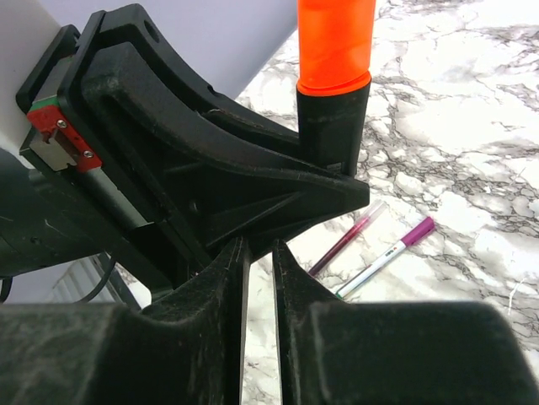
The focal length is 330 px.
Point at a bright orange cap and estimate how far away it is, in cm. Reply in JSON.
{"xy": [335, 27], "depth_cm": 10.0}
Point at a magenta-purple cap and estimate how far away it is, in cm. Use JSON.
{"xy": [427, 225], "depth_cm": 36.6}
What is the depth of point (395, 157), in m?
0.434
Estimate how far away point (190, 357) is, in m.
0.052
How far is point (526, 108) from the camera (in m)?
0.387
